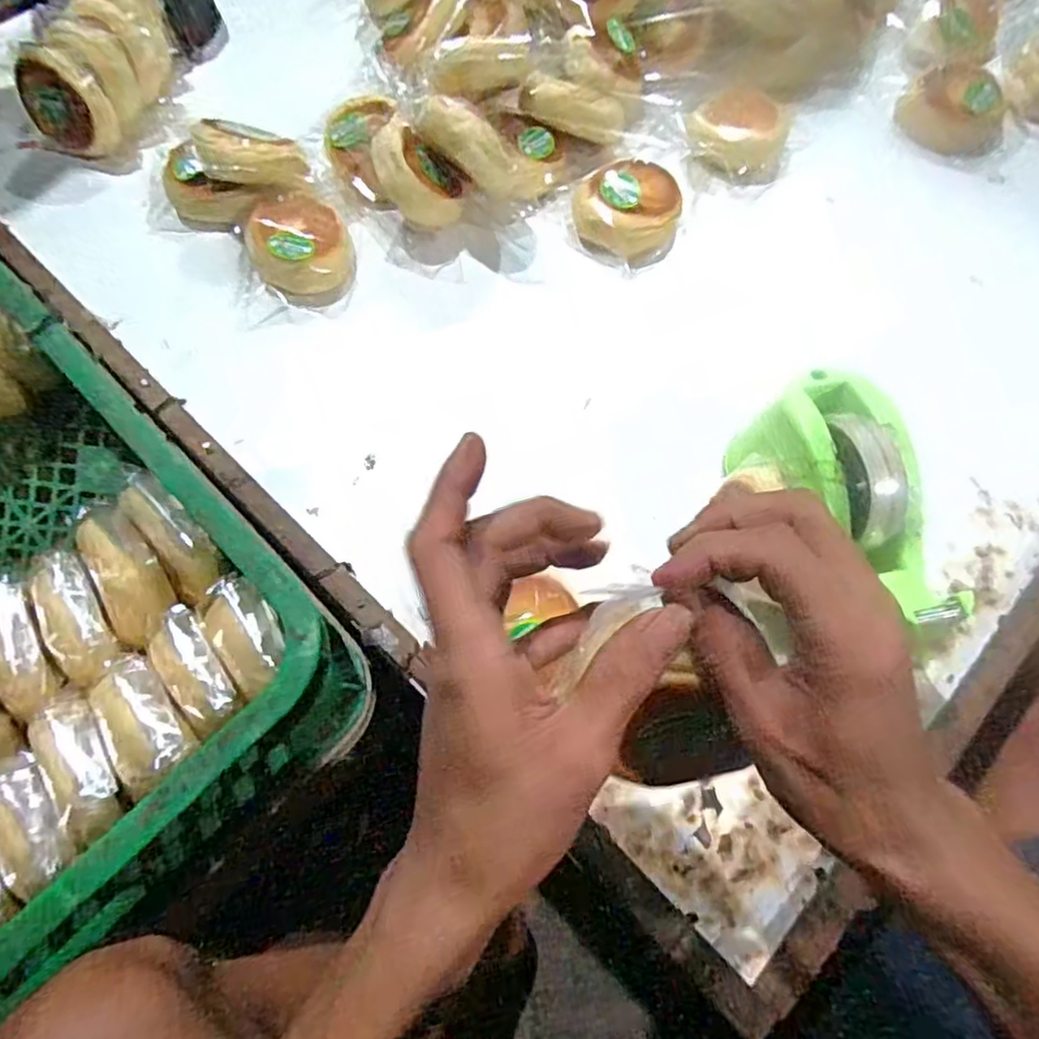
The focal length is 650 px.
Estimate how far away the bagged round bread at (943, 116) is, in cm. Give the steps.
Edge pixels: (894, 110), (1005, 110)
Real size: about 11.2 cm
Size in pixels = 1005 - 894 = 111 px
Distance from the camera = focal length * real size / size in pixels = 650 * 11.2 / 111 = 65.6 cm
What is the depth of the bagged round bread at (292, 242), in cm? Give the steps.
Edge pixels: (298, 191), (298, 305)
Real size: about 10.1 cm
Size in pixels = 305 - 191 = 114 px
Distance from the camera = focal length * real size / size in pixels = 650 * 10.1 / 114 = 57.6 cm
